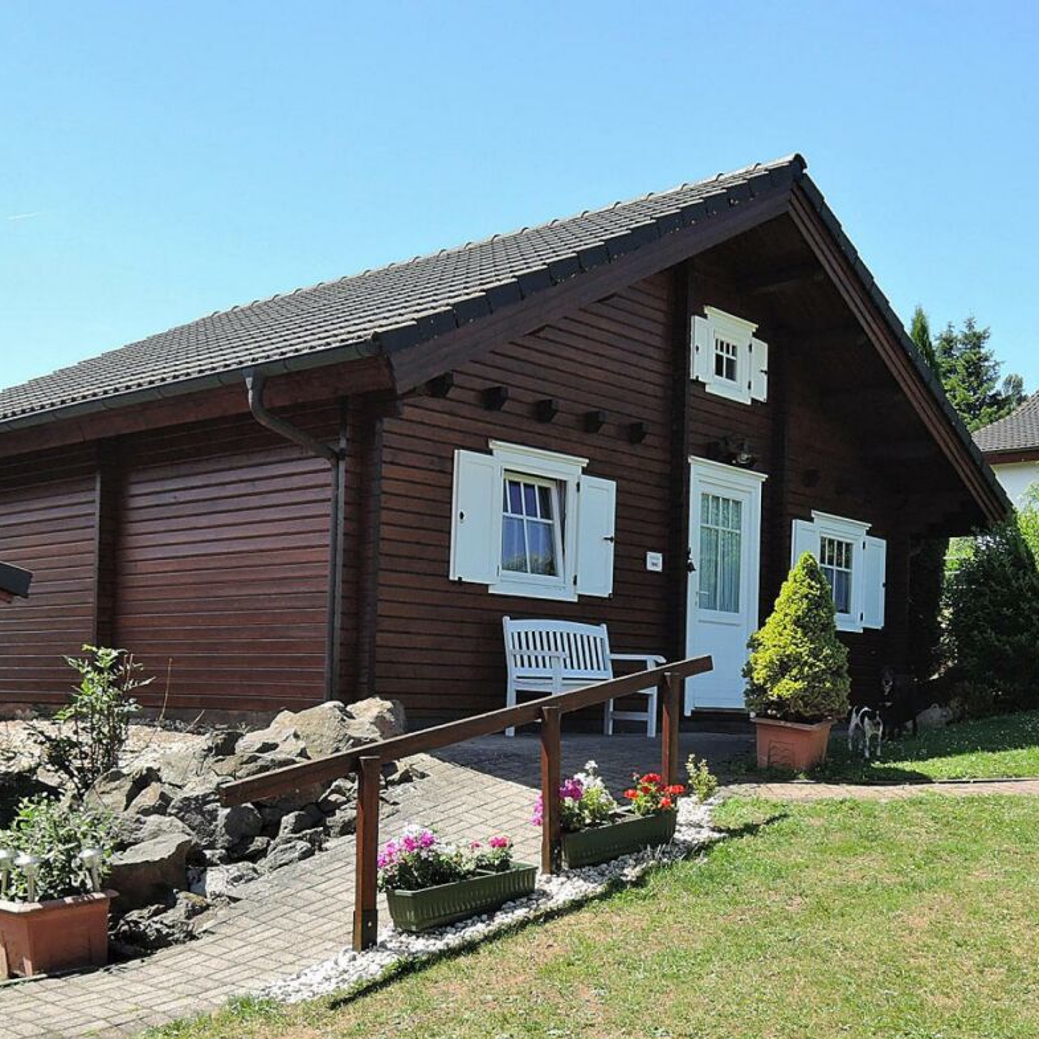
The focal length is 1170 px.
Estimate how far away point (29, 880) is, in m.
5.746
